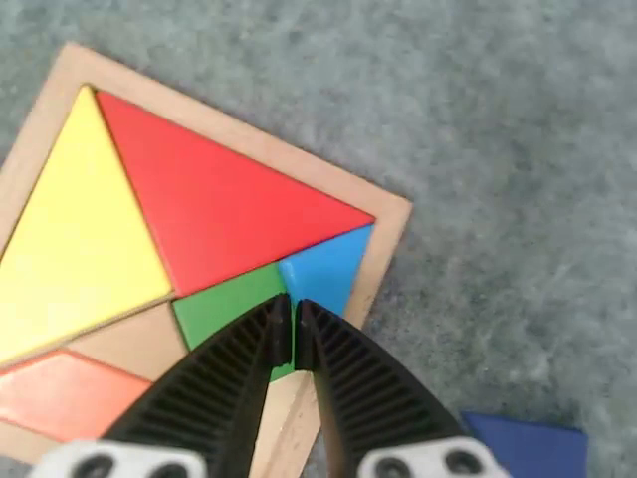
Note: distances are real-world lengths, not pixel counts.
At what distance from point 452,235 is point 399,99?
54 millimetres

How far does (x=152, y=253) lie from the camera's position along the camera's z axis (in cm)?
14.4

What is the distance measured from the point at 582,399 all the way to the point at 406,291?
0.263 feet

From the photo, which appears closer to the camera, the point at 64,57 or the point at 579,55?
the point at 64,57

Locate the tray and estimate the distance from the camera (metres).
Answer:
(249, 142), 0.149 metres

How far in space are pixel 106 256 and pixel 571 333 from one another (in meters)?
0.168

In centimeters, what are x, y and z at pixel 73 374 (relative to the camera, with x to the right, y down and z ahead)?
(-7.5, 4.4, 14.2)

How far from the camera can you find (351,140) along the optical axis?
163 millimetres

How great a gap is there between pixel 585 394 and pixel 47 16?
236mm

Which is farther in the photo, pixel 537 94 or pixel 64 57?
pixel 537 94

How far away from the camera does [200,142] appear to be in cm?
14.7

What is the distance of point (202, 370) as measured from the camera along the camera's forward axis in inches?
3.78

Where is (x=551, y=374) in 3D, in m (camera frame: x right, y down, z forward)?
(0.090, 0.053, 0.171)

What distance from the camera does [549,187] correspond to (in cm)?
17.2

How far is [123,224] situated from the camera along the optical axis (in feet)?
0.470

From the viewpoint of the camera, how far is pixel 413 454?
74 millimetres

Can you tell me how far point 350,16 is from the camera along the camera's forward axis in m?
0.164
